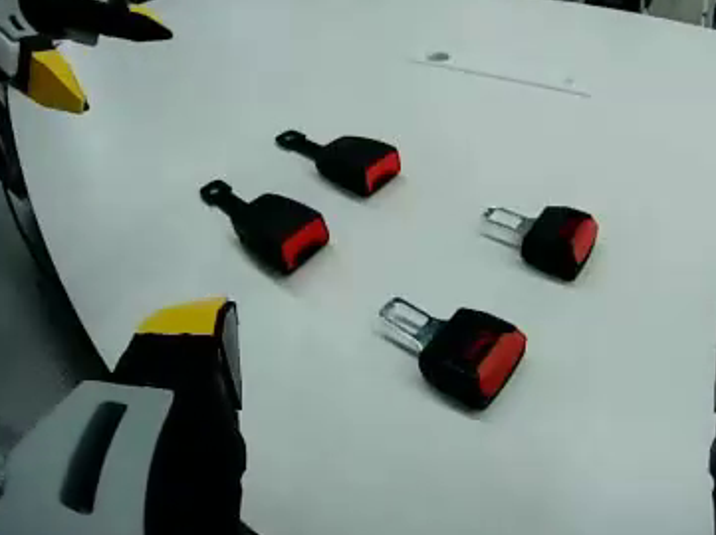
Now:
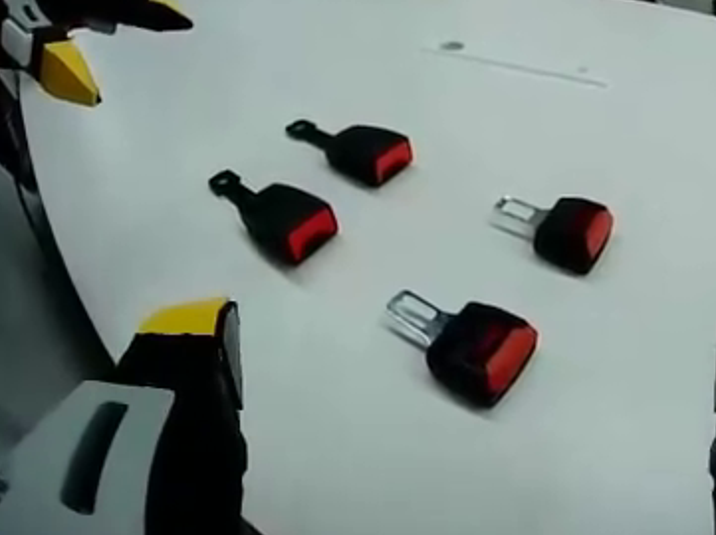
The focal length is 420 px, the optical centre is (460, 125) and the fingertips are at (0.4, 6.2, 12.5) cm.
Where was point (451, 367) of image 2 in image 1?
[444, 372]
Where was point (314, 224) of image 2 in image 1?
[307, 234]
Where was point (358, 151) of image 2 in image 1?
[347, 161]
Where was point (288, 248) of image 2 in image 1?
[281, 257]
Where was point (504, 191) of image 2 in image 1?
[492, 200]
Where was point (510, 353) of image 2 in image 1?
[500, 358]
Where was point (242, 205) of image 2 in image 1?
[234, 214]
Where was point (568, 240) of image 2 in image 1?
[554, 248]
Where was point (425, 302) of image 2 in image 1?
[416, 308]
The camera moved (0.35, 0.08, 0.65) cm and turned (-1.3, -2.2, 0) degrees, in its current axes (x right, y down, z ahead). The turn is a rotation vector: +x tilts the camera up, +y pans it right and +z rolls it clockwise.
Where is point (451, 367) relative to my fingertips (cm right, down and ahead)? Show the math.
In image 1: (444, 372)
Lens distortion: too large to triangulate
Depth by eye ≈ 19.8 cm
Right of the camera ≈ -0.4 cm
Down from the camera ≈ 13.0 cm
Offset = (right, down, depth) - fingertips = (-0.4, 13.0, 19.8) - (0.4, 6.2, 12.5) = (-0.8, 6.8, 7.3) cm
Between the fingers? no
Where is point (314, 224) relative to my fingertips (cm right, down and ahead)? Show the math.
In image 1: (307, 234)
Lens distortion: too large to triangulate
Depth by eye ≈ 29.1 cm
Right of the camera ≈ -10.8 cm
Down from the camera ≈ 7.4 cm
Offset = (right, down, depth) - fingertips = (-10.8, 7.4, 29.1) - (0.4, 6.2, 12.5) = (-11.2, 1.2, 16.6) cm
Between the fingers? no
